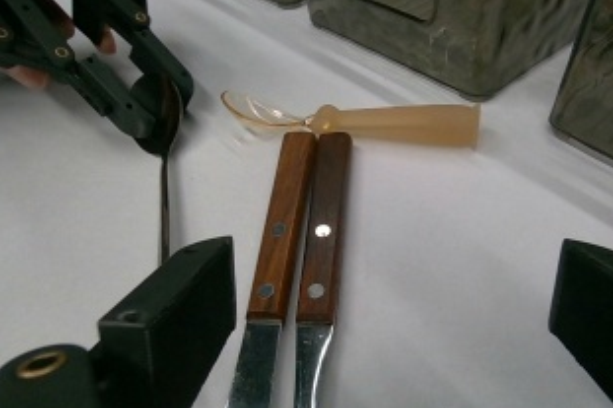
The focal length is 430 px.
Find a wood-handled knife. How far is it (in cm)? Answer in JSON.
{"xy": [276, 235], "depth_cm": 16.5}
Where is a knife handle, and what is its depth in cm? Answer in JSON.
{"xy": [288, 200], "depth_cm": 17.7}
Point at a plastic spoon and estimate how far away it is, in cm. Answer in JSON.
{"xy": [442, 125], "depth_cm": 19.5}
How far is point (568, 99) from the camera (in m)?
0.185
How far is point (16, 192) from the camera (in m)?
0.213
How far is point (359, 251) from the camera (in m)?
0.169
